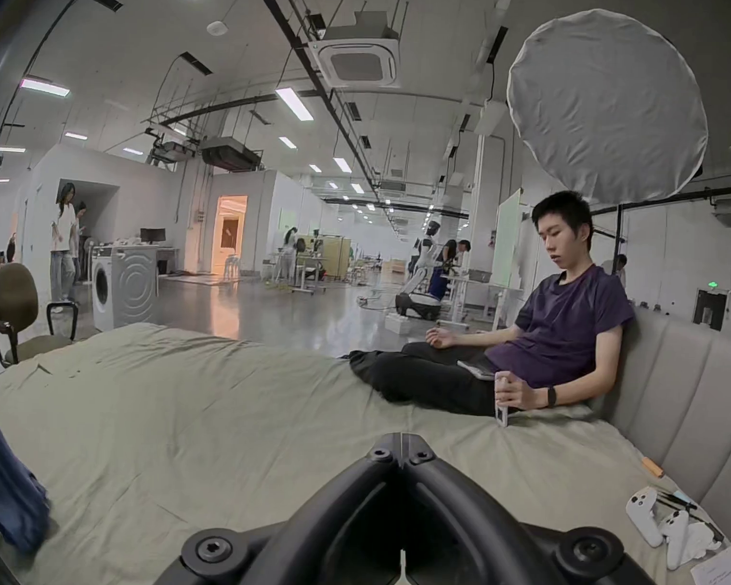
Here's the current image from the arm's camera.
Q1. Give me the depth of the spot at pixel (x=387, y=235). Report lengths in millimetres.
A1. About 7354 mm from the camera.

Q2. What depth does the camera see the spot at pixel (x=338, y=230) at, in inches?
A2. 293.1 in.

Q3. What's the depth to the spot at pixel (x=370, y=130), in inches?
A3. 273.6 in.

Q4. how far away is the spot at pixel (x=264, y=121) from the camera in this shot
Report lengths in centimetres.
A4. 630.0 cm or so.

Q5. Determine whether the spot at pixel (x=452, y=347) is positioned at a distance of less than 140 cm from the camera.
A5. yes

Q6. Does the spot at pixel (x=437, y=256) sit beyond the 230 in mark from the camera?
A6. no

